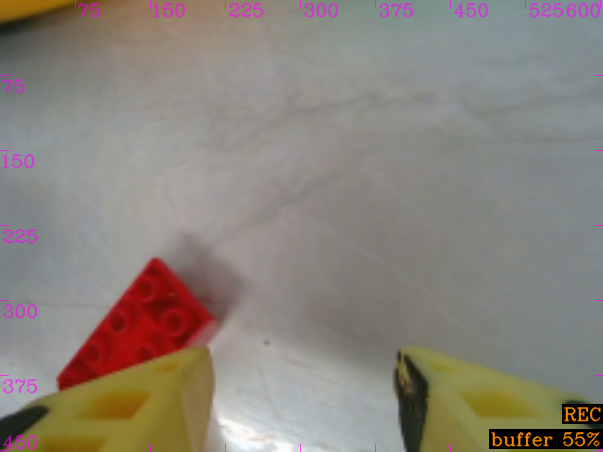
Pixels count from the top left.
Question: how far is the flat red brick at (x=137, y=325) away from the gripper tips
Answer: 69 millimetres

